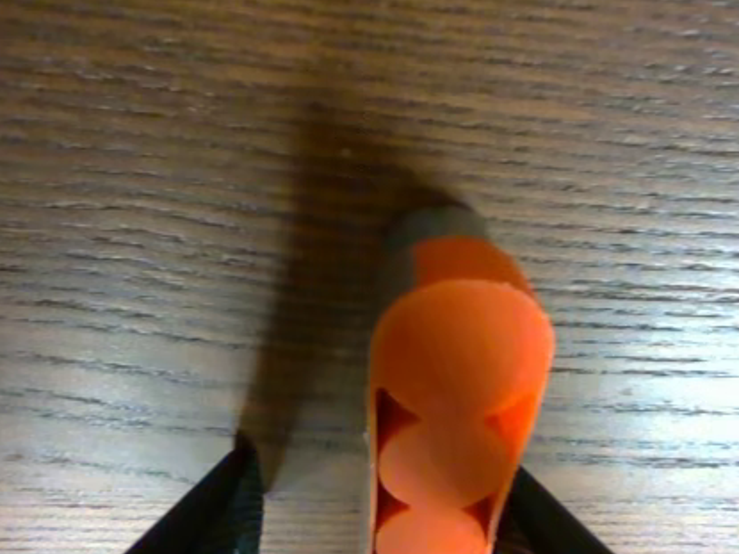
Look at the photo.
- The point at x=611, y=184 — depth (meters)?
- It's about 0.075 meters away.
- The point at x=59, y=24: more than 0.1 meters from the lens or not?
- No
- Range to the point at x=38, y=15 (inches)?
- Somewhere near 2.6 inches.
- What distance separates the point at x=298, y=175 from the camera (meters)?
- 0.075 meters.
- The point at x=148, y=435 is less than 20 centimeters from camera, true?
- Yes
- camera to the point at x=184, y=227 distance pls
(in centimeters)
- Close to 7.8 centimeters.
